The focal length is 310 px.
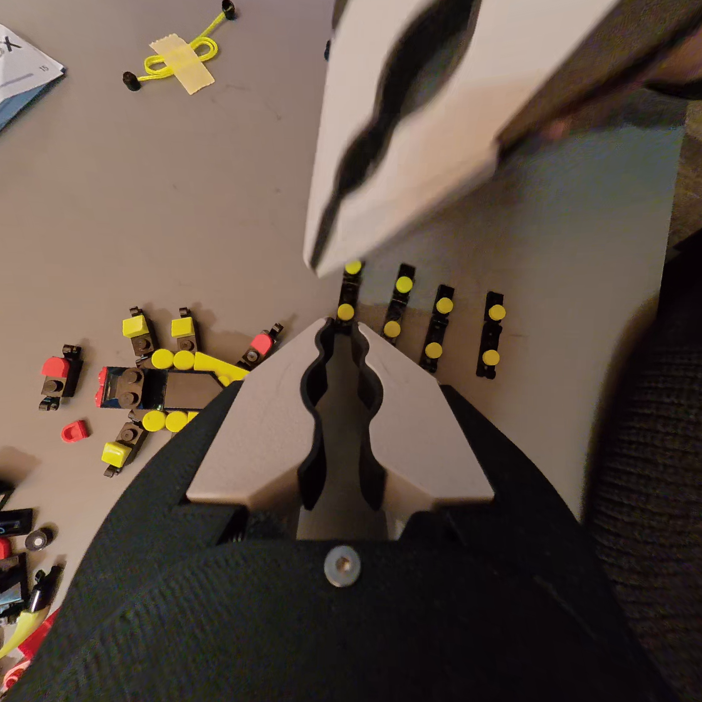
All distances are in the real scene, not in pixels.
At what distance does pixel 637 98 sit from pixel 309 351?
28.2 cm

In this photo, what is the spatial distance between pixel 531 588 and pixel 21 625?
17.5 centimetres

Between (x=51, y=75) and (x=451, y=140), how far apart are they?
0.658 feet

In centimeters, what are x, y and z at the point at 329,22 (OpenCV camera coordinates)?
(-1.3, -19.1, 18.3)

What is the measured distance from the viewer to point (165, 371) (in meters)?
0.122

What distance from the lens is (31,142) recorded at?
0.147 metres

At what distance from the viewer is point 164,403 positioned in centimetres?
11.8

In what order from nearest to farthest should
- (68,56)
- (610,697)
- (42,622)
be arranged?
(610,697)
(42,622)
(68,56)

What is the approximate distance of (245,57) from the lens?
171mm

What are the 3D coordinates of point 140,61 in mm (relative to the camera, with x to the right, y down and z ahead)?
(-109, -149, 161)

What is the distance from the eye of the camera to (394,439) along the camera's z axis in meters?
0.077

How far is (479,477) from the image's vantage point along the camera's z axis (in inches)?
2.69

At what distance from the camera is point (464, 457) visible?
0.073 m

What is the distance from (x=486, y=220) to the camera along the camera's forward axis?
178 millimetres

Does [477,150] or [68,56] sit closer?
[477,150]

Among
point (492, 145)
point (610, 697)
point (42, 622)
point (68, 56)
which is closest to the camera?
point (610, 697)

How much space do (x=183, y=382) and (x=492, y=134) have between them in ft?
0.414

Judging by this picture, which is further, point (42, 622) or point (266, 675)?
point (42, 622)

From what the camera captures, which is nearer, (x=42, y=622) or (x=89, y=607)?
(x=89, y=607)

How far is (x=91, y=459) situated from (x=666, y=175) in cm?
35.7

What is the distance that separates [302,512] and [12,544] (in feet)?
0.374

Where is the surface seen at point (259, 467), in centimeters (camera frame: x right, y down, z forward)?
(-2.1, 2.7, 6.9)

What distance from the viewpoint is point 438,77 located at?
10.8 centimetres
